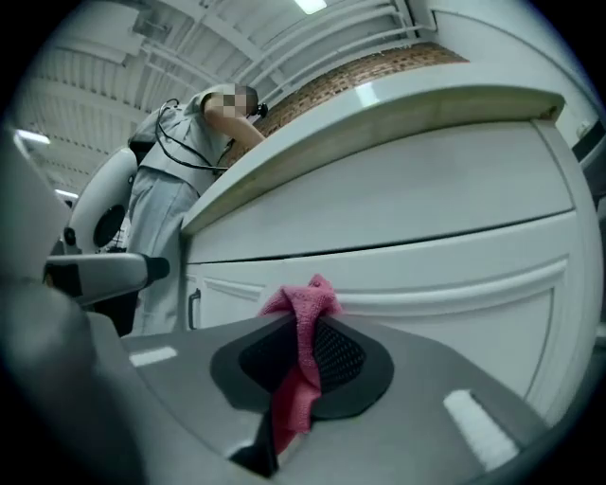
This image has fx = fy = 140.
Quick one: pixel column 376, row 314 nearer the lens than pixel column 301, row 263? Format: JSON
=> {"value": true}
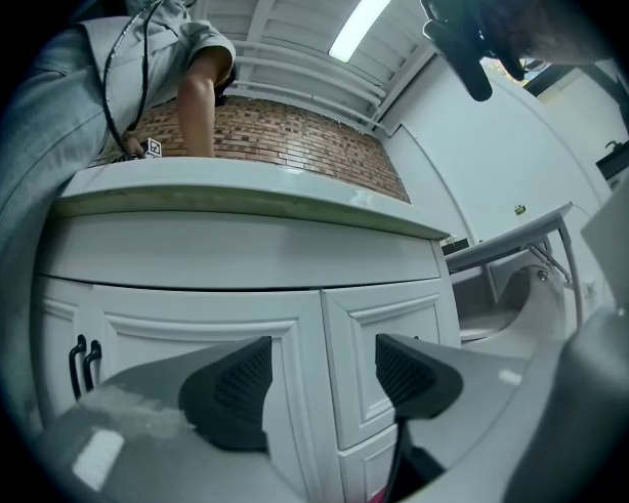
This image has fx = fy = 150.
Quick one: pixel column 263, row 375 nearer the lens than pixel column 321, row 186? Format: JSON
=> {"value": true}
